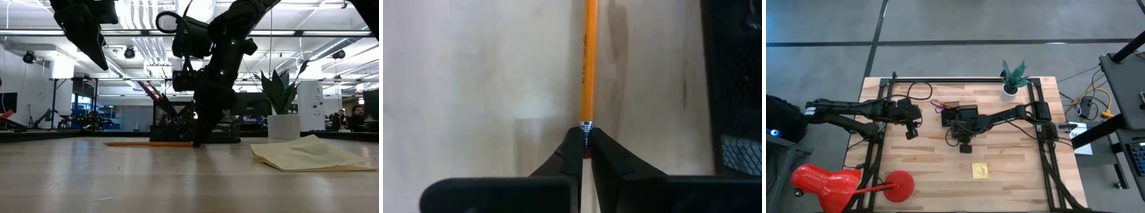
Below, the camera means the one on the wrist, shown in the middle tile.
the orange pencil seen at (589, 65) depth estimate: 10.1 cm
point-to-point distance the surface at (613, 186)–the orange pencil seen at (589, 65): 6.0 cm
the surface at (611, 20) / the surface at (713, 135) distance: 8.8 cm
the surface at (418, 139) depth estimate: 10.6 cm
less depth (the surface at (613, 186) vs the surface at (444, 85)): the surface at (613, 186)
